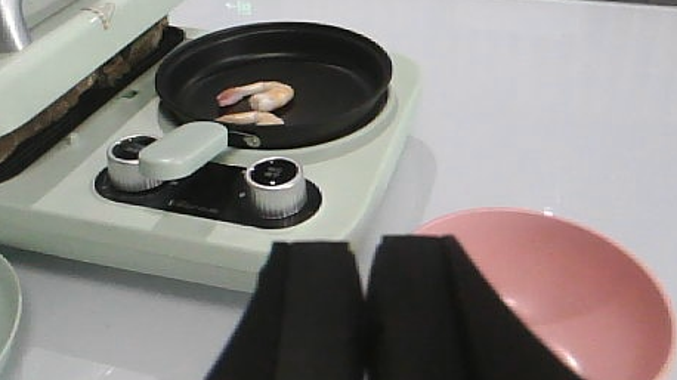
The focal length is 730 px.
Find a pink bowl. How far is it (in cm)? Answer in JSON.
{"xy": [586, 297], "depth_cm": 37.3}
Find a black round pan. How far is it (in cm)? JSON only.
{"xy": [337, 68], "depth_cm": 55.7}
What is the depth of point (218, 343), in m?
0.392
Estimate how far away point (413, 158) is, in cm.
54.9
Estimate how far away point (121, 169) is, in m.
0.404
